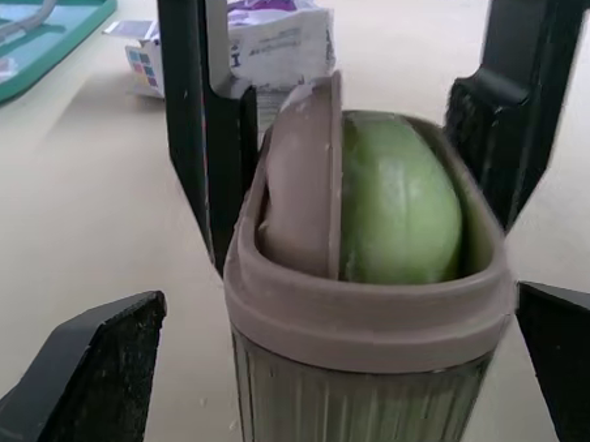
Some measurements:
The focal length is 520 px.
Query: Is the spot at pixel (555, 360) in excess of 2 inches from the lens?
Result: yep
Query: Where in the image can you see the tilted lid?
Result: (303, 172)
Query: Depth to the spot at pixel (289, 132), please. Answer in a sentence.
Result: Looking through the camera, the spot at pixel (289, 132) is about 3.0 inches away.
